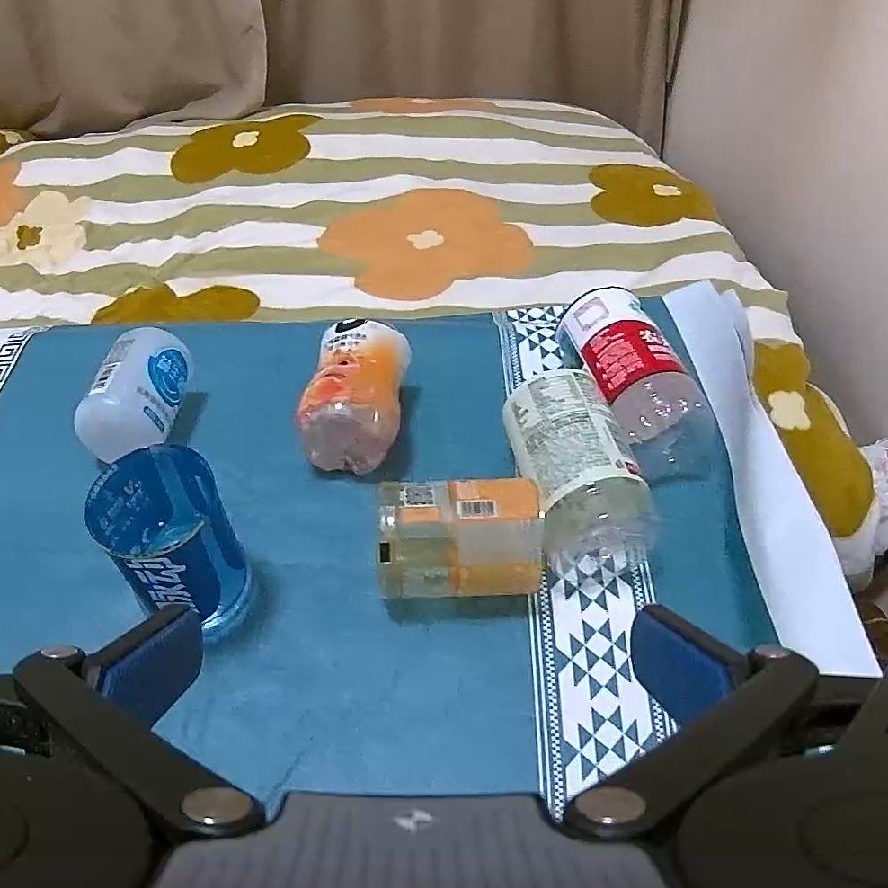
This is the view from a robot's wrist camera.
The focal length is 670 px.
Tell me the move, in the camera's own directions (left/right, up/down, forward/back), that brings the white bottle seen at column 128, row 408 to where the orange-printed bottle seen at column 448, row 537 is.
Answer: right 0.179m; down 0.064m; back 0.060m
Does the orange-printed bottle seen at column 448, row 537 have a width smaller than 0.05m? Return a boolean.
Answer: false
